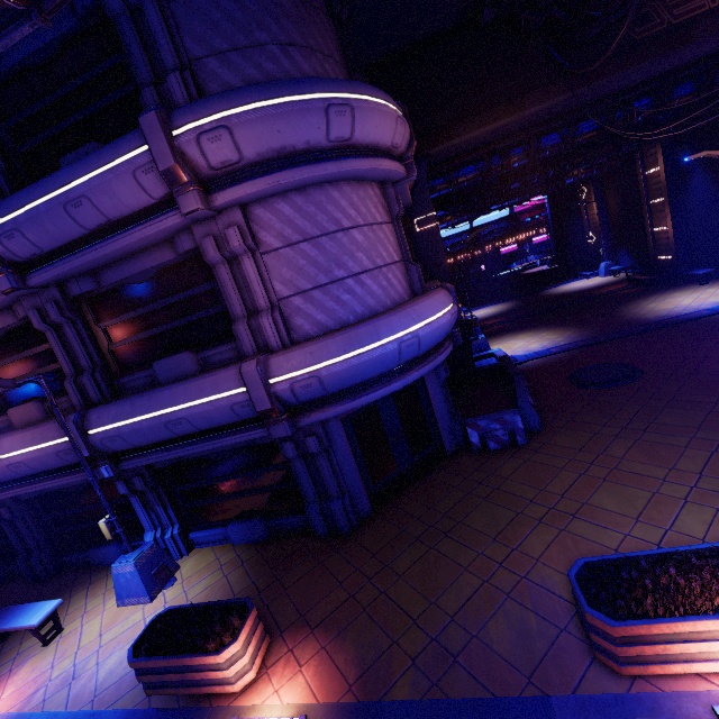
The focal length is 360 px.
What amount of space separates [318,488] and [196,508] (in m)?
3.92

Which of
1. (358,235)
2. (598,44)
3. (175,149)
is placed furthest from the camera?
(598,44)

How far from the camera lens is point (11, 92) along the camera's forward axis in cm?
785

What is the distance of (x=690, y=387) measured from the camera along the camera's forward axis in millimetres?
9914

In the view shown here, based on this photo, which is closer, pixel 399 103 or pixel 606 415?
pixel 399 103

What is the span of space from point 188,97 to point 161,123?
101 cm

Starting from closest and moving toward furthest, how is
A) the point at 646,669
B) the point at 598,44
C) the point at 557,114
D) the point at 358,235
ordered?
1. the point at 646,669
2. the point at 358,235
3. the point at 598,44
4. the point at 557,114

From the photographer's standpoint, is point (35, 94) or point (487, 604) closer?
point (487, 604)

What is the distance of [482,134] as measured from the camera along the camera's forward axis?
1367 centimetres

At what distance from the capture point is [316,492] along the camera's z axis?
8.68 meters

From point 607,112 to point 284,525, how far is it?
67.0 ft

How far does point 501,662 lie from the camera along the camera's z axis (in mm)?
4984

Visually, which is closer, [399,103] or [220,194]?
[220,194]

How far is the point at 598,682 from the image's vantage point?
14.6 feet

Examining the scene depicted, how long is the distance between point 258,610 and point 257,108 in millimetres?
9462

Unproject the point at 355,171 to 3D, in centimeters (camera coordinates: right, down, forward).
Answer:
(-8, -395, 754)

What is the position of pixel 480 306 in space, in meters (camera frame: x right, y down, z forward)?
(11.25, -4.97, 33.50)

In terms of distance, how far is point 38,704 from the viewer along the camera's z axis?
676 centimetres

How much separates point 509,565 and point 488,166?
16472mm

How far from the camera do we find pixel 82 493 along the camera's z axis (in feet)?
34.9

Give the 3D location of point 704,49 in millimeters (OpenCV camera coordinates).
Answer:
(12027, -10775, 12516)

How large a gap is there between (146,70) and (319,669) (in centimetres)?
1100

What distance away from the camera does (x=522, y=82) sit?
12.4m
